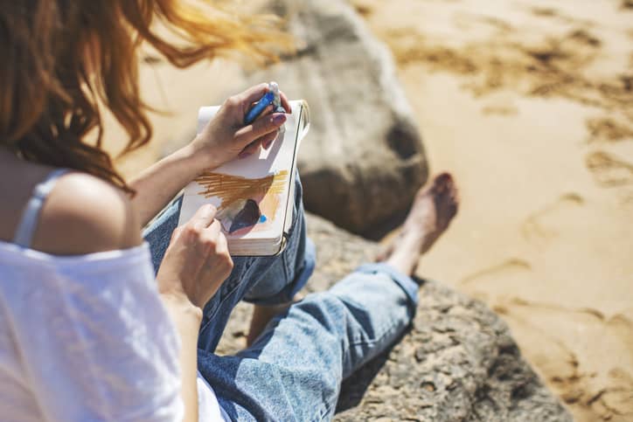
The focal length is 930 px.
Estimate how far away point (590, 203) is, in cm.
235.9
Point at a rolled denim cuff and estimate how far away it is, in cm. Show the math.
Pixel: (395, 277)
Opposite edges: (363, 264), (417, 293)
Span in pixels = √((417 − 363)² + (293 − 264)²) = 61 px
Actual span ≈ 11.5 cm
Distance = focal length × actual span / span in pixels = 930 × 11.5 / 61 = 175.3 cm
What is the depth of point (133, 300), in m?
1.077
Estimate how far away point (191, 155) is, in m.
1.532
